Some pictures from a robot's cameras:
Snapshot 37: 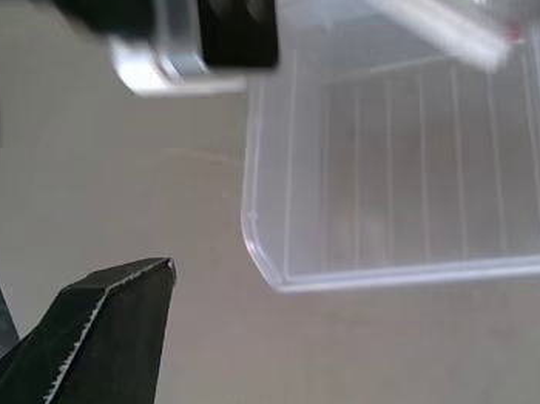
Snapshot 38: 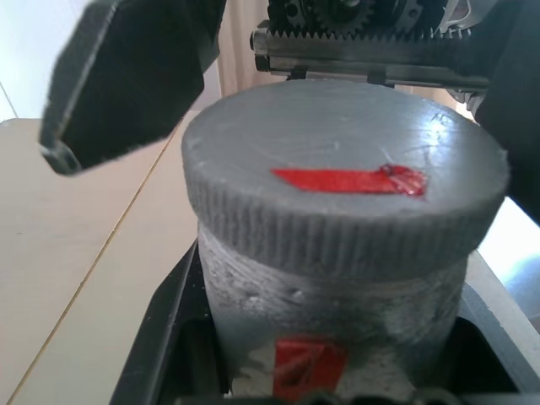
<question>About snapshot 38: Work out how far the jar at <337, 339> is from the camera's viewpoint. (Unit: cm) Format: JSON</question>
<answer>{"value_cm": 5.5}</answer>
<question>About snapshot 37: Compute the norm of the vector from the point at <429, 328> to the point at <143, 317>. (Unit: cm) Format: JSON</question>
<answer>{"value_cm": 16.1}</answer>
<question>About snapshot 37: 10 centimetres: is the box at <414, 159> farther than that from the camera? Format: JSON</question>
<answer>{"value": true}</answer>
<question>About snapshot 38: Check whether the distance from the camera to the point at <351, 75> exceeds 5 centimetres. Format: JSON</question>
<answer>{"value": true}</answer>
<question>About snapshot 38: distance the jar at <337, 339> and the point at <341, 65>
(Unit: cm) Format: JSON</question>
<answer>{"value_cm": 7.8}</answer>
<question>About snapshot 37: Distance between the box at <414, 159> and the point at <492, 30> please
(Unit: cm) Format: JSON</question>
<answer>{"value_cm": 12.4}</answer>
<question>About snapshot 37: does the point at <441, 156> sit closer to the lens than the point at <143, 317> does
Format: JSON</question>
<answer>{"value": false}</answer>
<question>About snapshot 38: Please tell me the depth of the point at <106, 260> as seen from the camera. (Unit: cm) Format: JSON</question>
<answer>{"value_cm": 33.6}</answer>
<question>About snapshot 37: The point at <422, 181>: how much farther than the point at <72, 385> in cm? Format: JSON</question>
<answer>{"value_cm": 17.9}</answer>
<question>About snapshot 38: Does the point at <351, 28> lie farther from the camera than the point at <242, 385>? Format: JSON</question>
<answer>{"value": true}</answer>
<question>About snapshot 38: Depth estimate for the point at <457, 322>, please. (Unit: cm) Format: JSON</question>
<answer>{"value_cm": 6.3}</answer>
